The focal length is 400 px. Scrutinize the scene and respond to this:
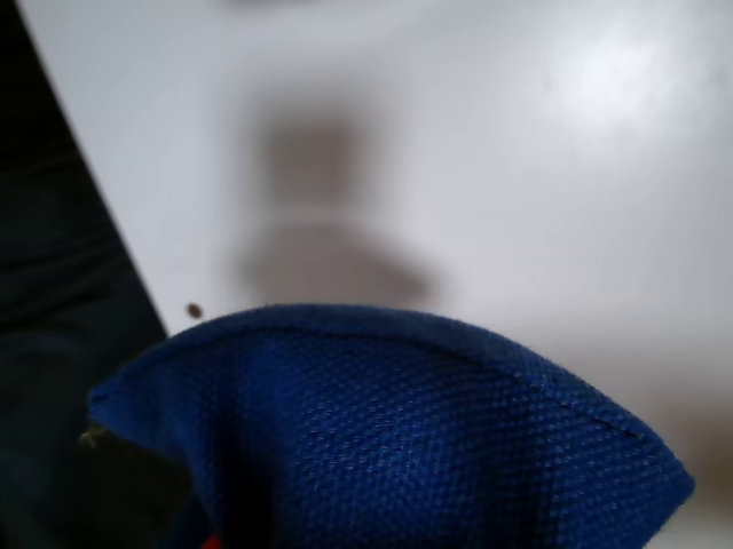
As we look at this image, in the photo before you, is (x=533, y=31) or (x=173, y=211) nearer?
(x=533, y=31)

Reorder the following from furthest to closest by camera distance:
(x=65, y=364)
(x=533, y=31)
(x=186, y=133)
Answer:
(x=65, y=364), (x=186, y=133), (x=533, y=31)

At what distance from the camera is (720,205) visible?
14.9 centimetres

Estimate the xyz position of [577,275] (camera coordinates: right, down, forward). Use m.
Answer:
(0.091, -0.002, 0.171)

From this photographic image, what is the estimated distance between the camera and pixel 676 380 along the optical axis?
18.0cm

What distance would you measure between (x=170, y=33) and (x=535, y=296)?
0.626 feet

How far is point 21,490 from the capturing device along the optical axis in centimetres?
30.8

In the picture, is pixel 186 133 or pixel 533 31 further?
pixel 186 133

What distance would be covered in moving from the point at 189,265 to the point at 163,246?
0.64 inches

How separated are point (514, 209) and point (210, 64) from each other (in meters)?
0.140

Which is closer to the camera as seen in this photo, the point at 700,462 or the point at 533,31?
the point at 533,31

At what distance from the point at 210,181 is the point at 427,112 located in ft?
0.340

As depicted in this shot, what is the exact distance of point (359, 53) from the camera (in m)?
0.152

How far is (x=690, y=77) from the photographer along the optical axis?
0.135 metres

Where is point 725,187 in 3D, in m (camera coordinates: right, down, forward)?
(0.135, -0.035, 0.146)

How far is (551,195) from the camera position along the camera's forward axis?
0.160 metres

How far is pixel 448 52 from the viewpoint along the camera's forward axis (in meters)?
0.146

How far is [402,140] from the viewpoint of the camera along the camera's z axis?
16.2 centimetres

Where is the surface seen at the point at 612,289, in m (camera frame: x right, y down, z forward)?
(0.106, 0.004, 0.170)

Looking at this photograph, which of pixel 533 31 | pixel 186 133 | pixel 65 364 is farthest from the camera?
pixel 65 364

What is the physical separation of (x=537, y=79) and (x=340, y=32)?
0.245 ft

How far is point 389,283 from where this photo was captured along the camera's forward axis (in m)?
0.190

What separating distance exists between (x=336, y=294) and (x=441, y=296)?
0.052 metres
